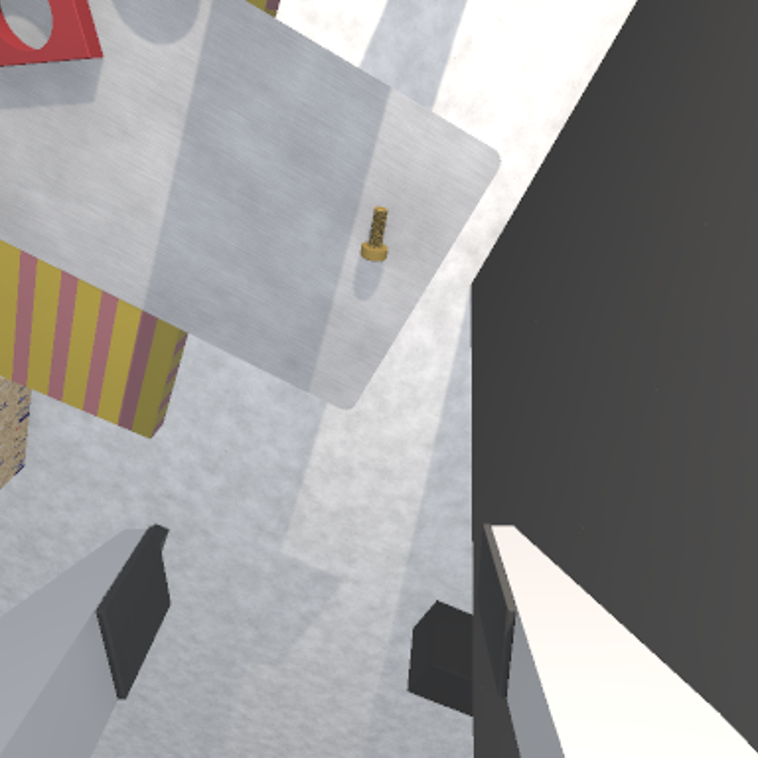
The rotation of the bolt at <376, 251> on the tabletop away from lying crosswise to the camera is 81°.
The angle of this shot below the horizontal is 57°.
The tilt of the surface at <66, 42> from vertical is 90°.
